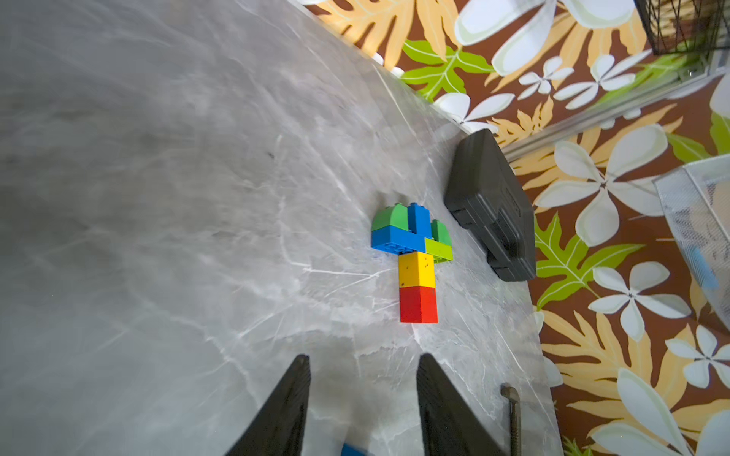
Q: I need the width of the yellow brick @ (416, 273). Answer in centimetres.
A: 4
